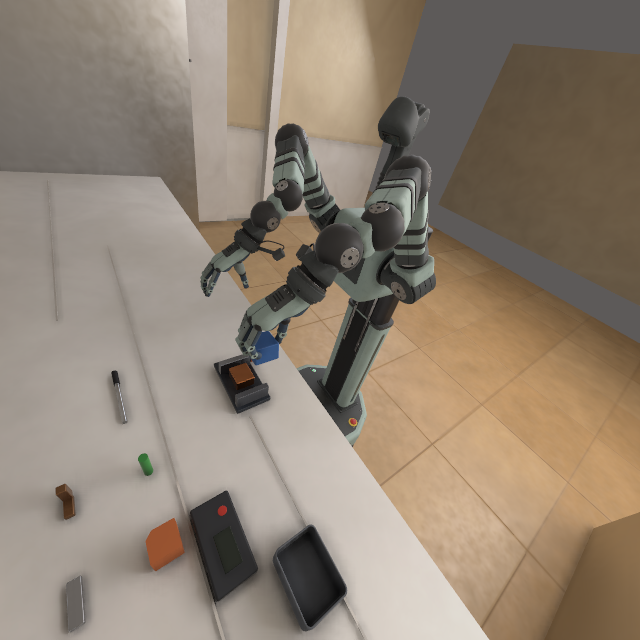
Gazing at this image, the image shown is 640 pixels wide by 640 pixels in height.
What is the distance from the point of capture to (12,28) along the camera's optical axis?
117.6cm

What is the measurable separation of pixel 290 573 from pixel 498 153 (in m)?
6.895

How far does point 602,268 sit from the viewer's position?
4.551 meters

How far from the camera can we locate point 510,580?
1.311m

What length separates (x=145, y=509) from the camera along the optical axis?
1.677ft

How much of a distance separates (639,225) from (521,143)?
2235mm

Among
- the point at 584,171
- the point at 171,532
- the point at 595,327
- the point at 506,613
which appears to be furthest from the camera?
the point at 584,171

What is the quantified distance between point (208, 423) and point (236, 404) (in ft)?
0.236

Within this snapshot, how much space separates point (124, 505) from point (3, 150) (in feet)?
6.080

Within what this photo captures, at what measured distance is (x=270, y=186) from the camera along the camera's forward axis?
3447 millimetres

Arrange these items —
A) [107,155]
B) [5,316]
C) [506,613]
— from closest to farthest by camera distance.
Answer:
[5,316], [506,613], [107,155]

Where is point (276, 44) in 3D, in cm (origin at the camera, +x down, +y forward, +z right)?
(-254.2, 261.7, -40.1)

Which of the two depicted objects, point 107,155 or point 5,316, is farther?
point 107,155

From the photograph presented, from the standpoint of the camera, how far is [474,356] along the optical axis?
2519mm

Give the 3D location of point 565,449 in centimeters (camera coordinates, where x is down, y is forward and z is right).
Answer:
(89.1, 195.0, 168.8)

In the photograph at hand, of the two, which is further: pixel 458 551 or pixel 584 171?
pixel 584 171

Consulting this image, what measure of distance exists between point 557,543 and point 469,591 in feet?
2.044

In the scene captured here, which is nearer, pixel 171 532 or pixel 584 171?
pixel 171 532

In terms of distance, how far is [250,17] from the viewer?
253.7 cm

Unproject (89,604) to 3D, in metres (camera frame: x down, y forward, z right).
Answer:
(0.416, 0.415, -0.337)

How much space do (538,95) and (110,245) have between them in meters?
6.637

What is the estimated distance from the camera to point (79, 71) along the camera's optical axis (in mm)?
1345

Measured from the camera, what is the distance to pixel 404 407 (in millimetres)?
1932
